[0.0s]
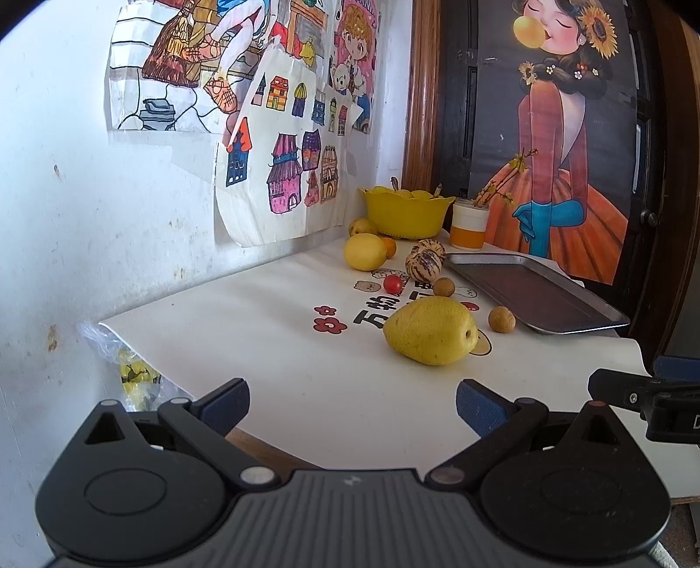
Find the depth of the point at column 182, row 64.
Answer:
0.202 m
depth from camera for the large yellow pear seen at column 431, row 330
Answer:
0.226 m
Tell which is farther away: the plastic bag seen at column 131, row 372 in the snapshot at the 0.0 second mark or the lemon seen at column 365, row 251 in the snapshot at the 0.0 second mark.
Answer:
the lemon
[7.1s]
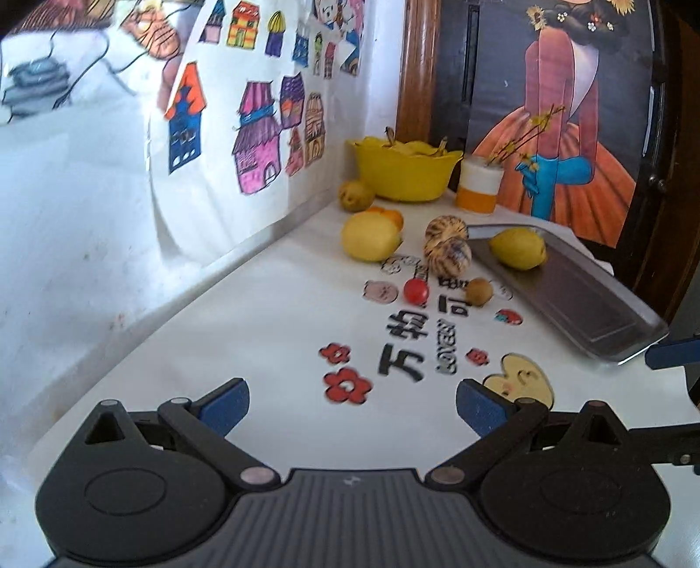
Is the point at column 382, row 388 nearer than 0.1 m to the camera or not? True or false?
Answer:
false
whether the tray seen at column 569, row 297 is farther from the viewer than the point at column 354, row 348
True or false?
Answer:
true
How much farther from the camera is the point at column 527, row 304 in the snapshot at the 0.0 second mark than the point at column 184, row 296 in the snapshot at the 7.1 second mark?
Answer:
0.156 m
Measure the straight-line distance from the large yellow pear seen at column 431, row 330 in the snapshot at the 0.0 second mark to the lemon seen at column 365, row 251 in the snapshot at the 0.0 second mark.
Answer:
0.232 m
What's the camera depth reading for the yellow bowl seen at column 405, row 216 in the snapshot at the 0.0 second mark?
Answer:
0.631 m
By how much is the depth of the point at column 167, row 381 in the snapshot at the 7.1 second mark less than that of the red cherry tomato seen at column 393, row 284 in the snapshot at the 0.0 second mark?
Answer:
0.227 m
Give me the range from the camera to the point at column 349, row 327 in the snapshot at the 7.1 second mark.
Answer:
0.250 m
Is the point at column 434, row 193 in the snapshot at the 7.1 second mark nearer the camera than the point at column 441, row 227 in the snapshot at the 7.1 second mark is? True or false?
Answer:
false
